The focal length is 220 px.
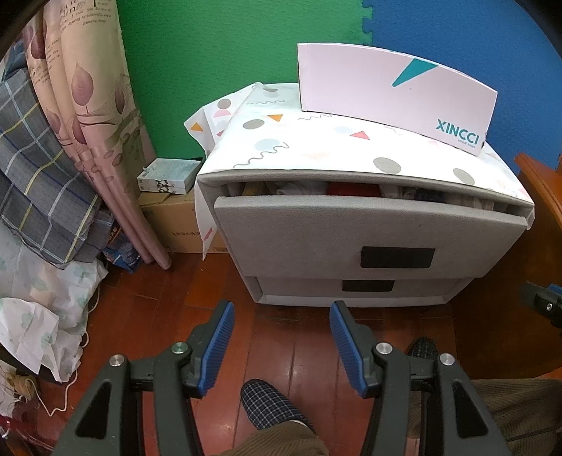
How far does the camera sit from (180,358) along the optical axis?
65 millimetres

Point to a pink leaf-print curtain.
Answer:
(88, 102)

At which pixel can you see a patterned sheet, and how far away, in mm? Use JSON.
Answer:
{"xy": [321, 146], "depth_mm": 249}

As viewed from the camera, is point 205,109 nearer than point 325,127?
No

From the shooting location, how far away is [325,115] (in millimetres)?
306

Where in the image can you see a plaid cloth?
(32, 175)

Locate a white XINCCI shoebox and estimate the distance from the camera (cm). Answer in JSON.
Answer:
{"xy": [389, 91], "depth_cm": 23.5}

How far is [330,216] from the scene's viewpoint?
22.8 cm

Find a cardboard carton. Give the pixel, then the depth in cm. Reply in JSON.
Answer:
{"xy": [176, 222], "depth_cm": 62.3}

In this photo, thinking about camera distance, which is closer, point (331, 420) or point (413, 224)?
point (413, 224)

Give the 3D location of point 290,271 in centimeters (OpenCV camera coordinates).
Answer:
(1.3, 6.1, 31.1)

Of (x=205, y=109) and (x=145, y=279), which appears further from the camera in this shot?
(x=145, y=279)

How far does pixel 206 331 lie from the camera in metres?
0.082

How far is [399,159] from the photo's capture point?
22.7 cm

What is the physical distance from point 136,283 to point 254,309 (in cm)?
47.0

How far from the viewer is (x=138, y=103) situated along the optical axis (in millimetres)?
523

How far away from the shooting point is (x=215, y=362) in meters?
0.074

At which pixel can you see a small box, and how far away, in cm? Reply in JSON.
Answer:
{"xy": [169, 175], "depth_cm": 60.2}

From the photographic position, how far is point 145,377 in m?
0.057

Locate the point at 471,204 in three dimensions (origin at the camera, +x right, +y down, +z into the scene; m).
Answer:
(0.244, -0.036, 0.210)

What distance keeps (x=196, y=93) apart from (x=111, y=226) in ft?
1.562

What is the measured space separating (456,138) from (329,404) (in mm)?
598

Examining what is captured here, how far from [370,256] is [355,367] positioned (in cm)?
21.2
